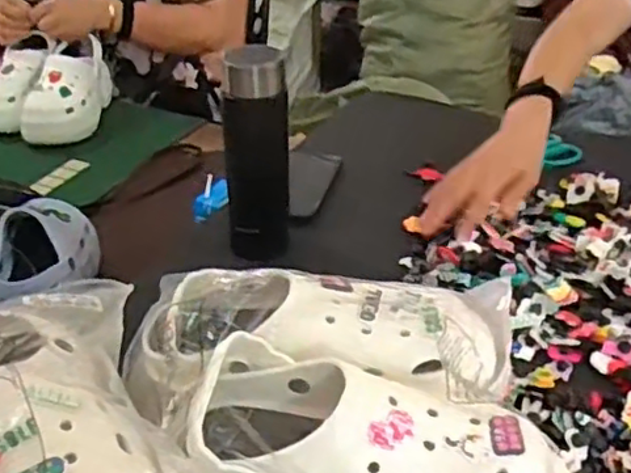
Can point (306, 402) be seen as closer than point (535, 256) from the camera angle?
Yes

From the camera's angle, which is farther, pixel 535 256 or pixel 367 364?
pixel 535 256

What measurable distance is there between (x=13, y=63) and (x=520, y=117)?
35.78 inches

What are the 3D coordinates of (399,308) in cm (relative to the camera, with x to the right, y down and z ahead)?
(6.0, 5.3, 53.3)

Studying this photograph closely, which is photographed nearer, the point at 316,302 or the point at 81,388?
the point at 81,388

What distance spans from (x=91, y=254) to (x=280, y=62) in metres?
0.362

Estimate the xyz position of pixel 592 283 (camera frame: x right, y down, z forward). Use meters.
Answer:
(0.263, 0.047, 0.717)

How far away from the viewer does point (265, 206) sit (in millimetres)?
776

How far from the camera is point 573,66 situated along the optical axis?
90.6 centimetres

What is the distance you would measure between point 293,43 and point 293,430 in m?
2.494

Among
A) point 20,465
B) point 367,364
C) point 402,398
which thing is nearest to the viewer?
point 20,465

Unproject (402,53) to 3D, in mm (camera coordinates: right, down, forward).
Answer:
(270, -576, 2440)

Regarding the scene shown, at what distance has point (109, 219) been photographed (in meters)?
1.056

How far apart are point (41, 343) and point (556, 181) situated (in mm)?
661

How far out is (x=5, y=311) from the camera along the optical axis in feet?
1.665

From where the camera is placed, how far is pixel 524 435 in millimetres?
447

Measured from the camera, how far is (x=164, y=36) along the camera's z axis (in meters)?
1.475

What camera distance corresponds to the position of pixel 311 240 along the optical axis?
2.609 feet

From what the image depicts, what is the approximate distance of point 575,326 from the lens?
0.665 meters

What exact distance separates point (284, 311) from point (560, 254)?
0.375 meters

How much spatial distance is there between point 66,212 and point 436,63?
5.967 ft

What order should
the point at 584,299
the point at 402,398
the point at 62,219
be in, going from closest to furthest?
1. the point at 402,398
2. the point at 584,299
3. the point at 62,219

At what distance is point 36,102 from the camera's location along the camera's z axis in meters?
1.234
